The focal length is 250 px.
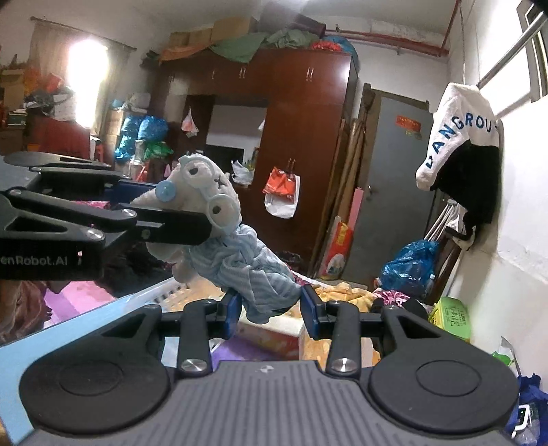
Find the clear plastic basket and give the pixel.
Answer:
[171, 292]

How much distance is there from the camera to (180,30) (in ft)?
9.12

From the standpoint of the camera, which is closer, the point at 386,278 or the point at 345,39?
the point at 386,278

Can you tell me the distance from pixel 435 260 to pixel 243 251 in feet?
5.48

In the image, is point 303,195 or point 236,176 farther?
point 236,176

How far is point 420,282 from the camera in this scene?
1.29 meters

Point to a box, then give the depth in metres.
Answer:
(271, 338), 0.265 metres

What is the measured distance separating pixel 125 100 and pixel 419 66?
12.548 ft

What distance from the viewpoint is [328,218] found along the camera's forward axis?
8.195 ft

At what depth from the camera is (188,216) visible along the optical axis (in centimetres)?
13.5

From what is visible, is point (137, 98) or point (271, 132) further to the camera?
point (137, 98)

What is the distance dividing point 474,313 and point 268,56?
9.194 feet

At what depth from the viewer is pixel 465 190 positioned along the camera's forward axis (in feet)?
3.01

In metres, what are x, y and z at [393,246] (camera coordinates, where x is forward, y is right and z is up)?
(2.422, 1.258, -0.173)

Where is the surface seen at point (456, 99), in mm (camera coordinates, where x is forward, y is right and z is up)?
(841, 863, 613)

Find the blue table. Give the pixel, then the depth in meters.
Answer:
(69, 329), 0.306 meters

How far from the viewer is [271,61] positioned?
225.0cm

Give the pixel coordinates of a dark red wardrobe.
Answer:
(291, 137)

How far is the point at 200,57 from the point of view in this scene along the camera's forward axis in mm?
2558

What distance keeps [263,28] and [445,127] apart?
2.50m

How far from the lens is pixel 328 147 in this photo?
2212mm
